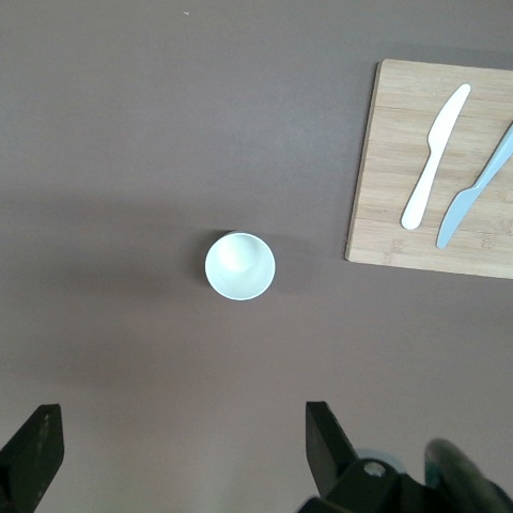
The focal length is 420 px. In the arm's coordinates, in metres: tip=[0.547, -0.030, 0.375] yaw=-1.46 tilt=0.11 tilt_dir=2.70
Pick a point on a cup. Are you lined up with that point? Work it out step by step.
Cup: pixel (241, 261)
Spot straight below the gripper: (213, 253)
Gap right in the image ~ 0.033 m
Gap up in the image ~ -0.019 m
Image right, in the arm's axes = (cos(yaw), sin(yaw)) = (cos(-1.46), sin(-1.46)) = (0.111, -0.994)
Image up, in the arm's axes = (-sin(yaw), cos(yaw)) = (0.994, 0.111)
Move = gap right * image right + gap up * image up = 0.033 * (0.111, -0.994) + (-0.019) * (0.994, 0.111) = (-0.015, -0.035) m
Goal = tip + move = (0.547, -0.030) + (-0.015, -0.035) = (0.532, -0.065) m
Length of the move = sqrt((-0.015)**2 + (-0.035)**2) = 0.038 m
Lined up (within 0.02 m)? 0.038 >= 0.02, so no
